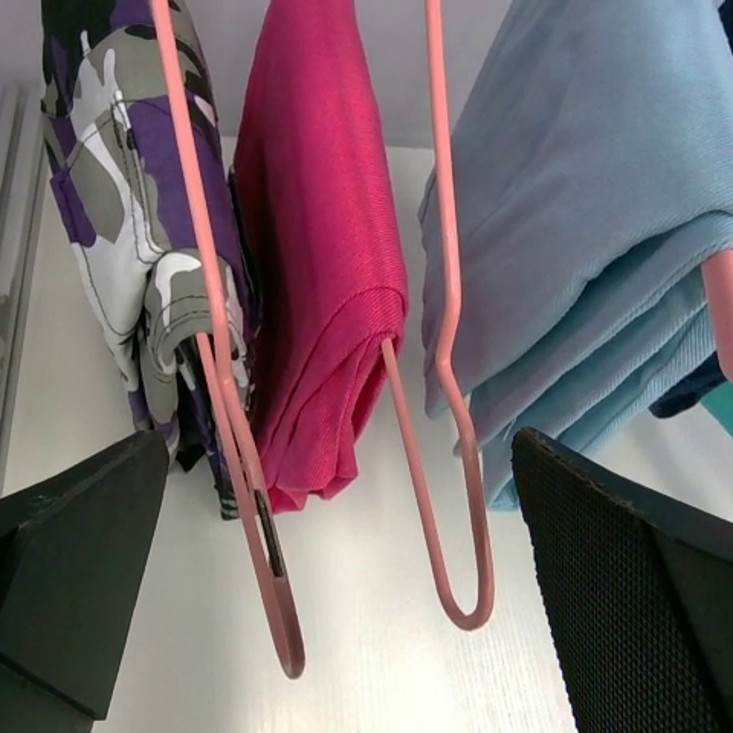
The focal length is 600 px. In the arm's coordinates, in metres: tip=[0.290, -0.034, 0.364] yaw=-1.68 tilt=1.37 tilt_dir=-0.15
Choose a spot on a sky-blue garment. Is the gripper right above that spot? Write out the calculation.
Sky-blue garment: pixel (613, 164)
Spot straight below the gripper: (263, 609)
Offset right in the picture ≈ 0.097 m
Offset up in the picture ≈ 0.106 m
Picture right, in the arm's axes = (cos(yaw), sin(yaw)) = (cos(-1.68), sin(-1.68)) = (-0.109, -0.994)
Picture up, in the arm's axes = (-sin(yaw), cos(yaw)) = (0.994, -0.109)
Move = offset right × picture right + offset up × picture up = 0.097 × (-0.109, -0.994) + 0.106 × (0.994, -0.109) = (0.095, -0.108) m
Goal = tip + move = (0.290, -0.034) + (0.095, -0.108) = (0.385, -0.142) m
Distance to move = √(0.095² + (-0.108)²) = 0.144 m
Lined up (within 0.02 m)? 0.144 ≥ 0.02, so no
